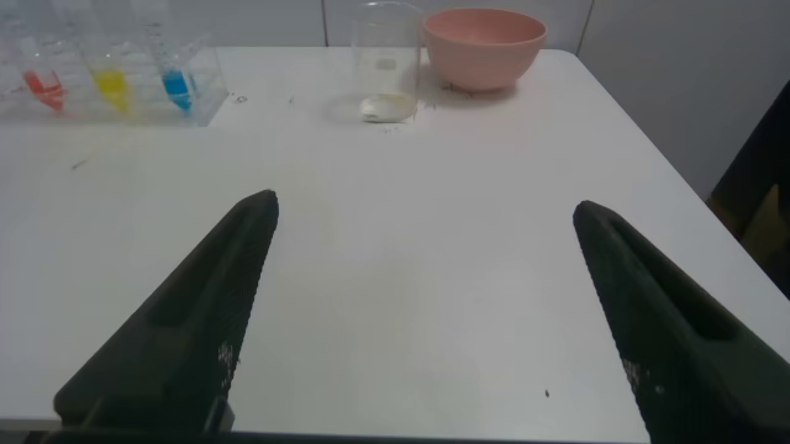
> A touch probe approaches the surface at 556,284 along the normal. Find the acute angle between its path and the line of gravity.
0 degrees
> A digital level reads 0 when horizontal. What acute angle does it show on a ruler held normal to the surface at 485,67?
21 degrees
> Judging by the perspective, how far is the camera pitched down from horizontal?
42 degrees
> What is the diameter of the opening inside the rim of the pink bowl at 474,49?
0.141 m
